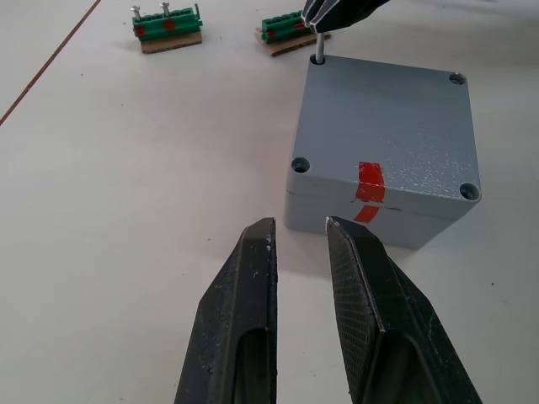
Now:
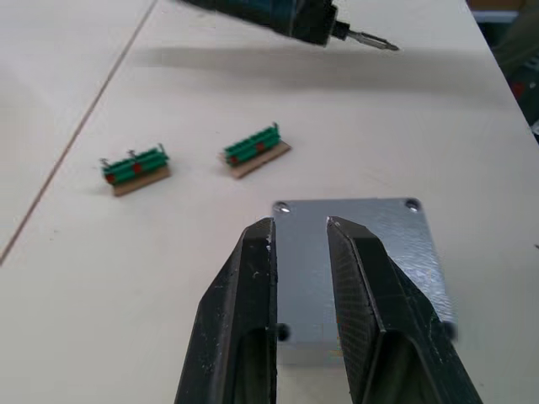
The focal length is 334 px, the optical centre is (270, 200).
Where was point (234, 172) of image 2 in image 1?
[269, 48]
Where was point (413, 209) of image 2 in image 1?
[455, 84]
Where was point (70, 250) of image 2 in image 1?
[93, 97]
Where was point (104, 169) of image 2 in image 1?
[135, 20]
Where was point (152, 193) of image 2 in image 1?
[181, 57]
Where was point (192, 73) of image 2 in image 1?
out of view
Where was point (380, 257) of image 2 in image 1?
on the gripper
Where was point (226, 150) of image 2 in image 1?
[264, 22]
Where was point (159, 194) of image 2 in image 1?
[188, 60]
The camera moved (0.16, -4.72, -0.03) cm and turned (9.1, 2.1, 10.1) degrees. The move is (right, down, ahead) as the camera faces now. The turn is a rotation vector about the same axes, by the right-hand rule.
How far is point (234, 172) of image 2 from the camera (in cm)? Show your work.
In image 1: (269, 48)
Lens distortion: small
Corrected for the turn = (269, 48) rotated by (-9.1, -2.1, -10.1) degrees = (236, 111)
Parallax in y = 111 - 172 = -61 px
Pixels from centre = 111 - 200 = -89 px
Depth = (focal length * move down - pixels from centre * move ahead) / parallax = (334 * (-4.72) - (-89) * (-0.03)) / (-61) = (-1576.48 - 2.67) / (-61) = -1579.15 / (-61) = 25.9 cm
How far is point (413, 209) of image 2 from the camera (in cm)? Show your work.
In image 1: (455, 84)
Lens distortion: small
Corrected for the turn = (455, 84) rotated by (-9.1, -2.1, -10.1) degrees = (414, 115)
Parallax in y = 115 - 209 = -94 px
Pixels from centre = 115 - 200 = -85 px
Depth = (focal length * move down - pixels from centre * move ahead) / parallax = (334 * (-4.72) - (-85) * (-0.03)) / (-94) = (-1576.48 - 2.55) / (-94) = -1579.03 / (-94) = 16.8 cm
